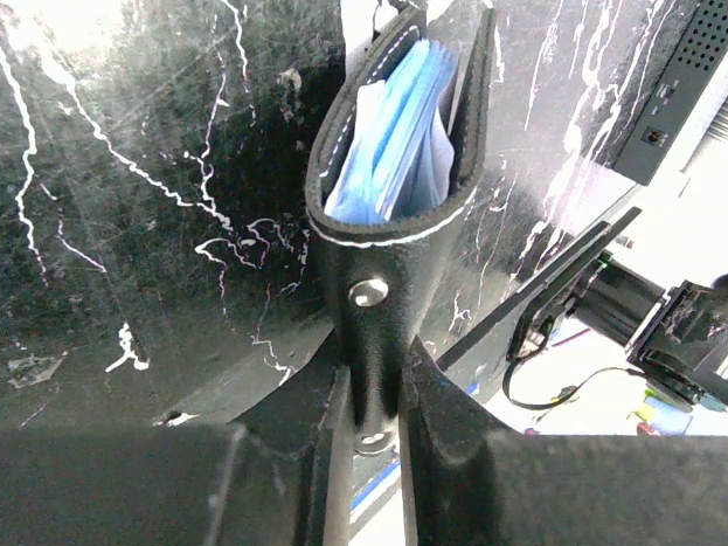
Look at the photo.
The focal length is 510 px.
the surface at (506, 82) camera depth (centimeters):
16.5
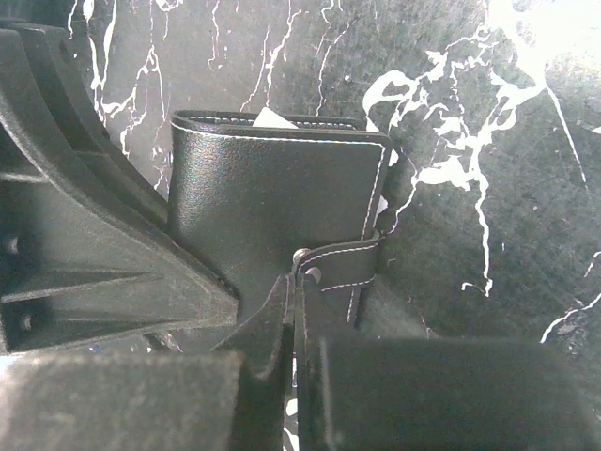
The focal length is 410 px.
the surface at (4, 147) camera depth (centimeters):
11.3
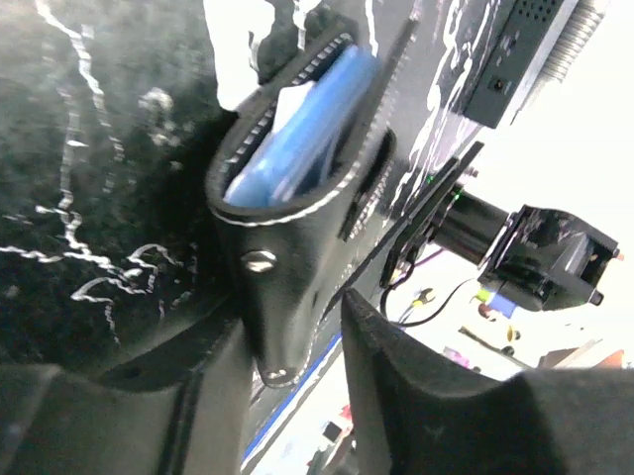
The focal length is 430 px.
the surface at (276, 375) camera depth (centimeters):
14.5
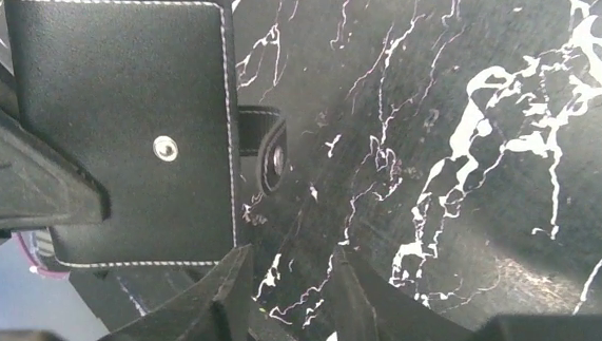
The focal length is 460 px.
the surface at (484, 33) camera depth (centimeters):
23.9
